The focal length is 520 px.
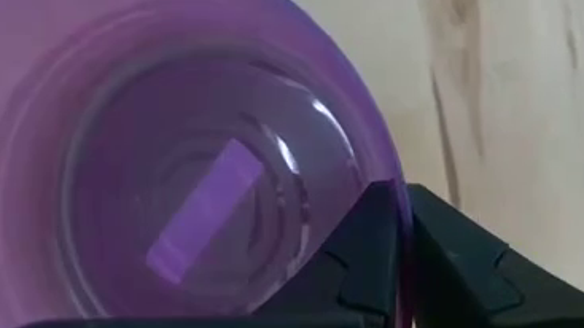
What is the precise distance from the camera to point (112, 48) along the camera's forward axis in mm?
131

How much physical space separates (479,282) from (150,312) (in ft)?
0.330

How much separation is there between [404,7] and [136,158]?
0.421 ft

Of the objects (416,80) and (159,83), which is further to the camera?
(416,80)

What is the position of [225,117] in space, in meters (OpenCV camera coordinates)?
(-0.016, -0.012, 0.134)

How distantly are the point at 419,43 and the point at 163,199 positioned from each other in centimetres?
12.4

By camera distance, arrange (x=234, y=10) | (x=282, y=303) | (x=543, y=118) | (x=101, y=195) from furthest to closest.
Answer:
1. (x=543, y=118)
2. (x=101, y=195)
3. (x=234, y=10)
4. (x=282, y=303)

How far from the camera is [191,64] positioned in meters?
0.133

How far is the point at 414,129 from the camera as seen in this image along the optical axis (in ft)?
0.681

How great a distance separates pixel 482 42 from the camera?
0.199 m

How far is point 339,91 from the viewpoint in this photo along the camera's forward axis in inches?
4.89

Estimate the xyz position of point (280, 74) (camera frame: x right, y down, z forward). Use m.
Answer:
(-0.002, -0.022, 0.129)

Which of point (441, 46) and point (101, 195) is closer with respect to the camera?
point (101, 195)

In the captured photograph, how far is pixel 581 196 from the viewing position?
0.187 meters

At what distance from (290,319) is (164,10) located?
0.103 metres

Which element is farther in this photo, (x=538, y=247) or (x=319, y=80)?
(x=538, y=247)

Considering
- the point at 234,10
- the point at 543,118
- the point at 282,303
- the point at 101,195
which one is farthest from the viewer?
the point at 543,118

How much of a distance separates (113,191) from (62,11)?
4.6 cm

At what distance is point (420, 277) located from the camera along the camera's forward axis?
8.9 centimetres

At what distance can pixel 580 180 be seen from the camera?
187mm

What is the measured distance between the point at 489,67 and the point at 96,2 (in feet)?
0.475

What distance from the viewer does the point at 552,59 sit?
0.624ft

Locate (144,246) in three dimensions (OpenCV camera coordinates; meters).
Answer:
(-0.037, 0.021, 0.141)
